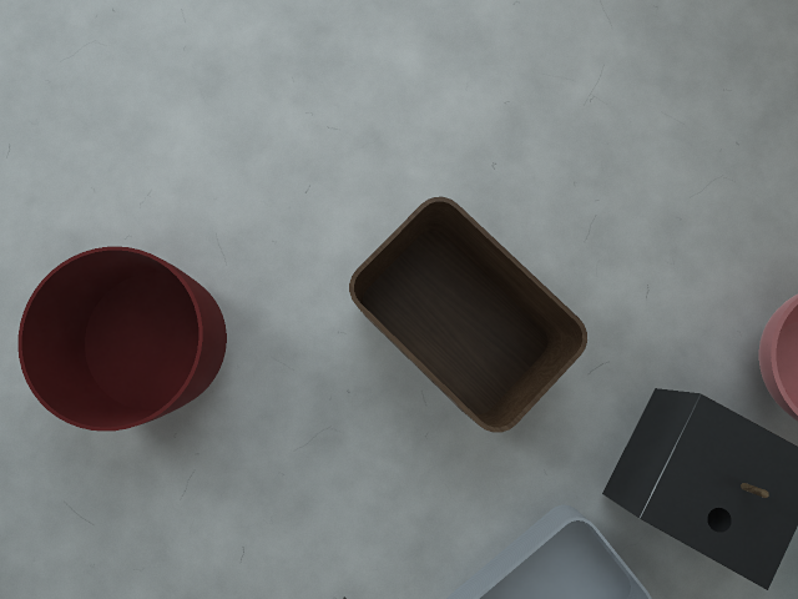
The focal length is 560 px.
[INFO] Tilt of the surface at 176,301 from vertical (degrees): 90
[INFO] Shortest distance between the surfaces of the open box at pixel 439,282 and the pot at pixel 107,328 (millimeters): 101
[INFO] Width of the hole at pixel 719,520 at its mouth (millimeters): 16
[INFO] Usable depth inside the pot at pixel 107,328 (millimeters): 66
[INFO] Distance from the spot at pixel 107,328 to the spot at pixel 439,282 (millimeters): 263
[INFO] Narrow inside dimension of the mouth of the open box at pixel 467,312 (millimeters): 88
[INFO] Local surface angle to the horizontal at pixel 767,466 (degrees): 0
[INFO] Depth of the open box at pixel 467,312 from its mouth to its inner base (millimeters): 85
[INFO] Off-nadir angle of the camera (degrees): 6
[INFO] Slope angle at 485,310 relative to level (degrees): 0
